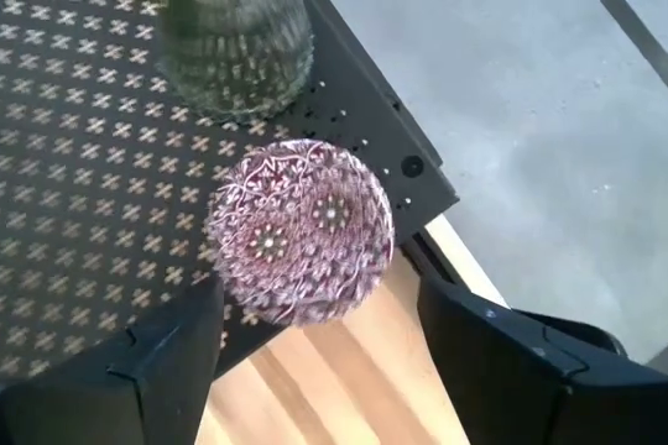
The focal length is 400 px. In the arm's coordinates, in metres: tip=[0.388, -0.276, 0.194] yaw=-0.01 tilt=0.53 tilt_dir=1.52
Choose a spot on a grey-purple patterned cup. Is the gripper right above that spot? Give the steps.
Grey-purple patterned cup: pixel (302, 233)
Going straight down, the gripper lands at: (322, 291)
Offset right in the picture ≈ -0.006 m
Offset up in the picture ≈ 0.019 m
Picture right, in the arm's axes = (cos(yaw), sin(yaw)) = (cos(-0.01), sin(-0.01)) = (1.000, -0.010)
Picture up, in the arm's axes = (-sin(yaw), cos(yaw)) = (0.010, 1.000)
Move = offset right × picture right + offset up × picture up = -0.006 × (1.000, -0.010) + 0.019 × (0.010, 1.000) = (-0.006, 0.019) m
Goal = tip + move = (0.388, -0.276) + (-0.006, 0.019) = (0.382, -0.257) m
Length of the move = √((-0.006)² + 0.019²) = 0.01992 m
Lined up (within 0.02 m)? 0.01992 < 0.02, so yes
